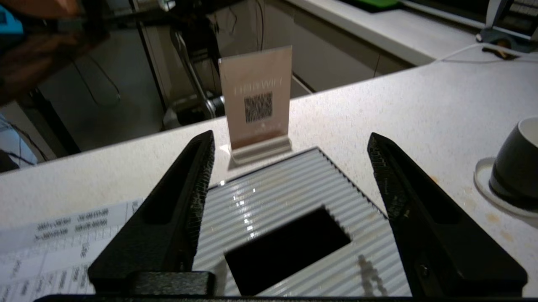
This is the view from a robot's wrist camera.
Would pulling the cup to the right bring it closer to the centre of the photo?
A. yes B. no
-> B.
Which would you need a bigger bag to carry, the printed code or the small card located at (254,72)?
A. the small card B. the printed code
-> A.
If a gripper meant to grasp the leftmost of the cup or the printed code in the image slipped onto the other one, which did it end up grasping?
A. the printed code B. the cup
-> B.
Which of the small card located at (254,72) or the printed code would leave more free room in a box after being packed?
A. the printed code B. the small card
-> A.
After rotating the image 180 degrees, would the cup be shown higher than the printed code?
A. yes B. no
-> A.
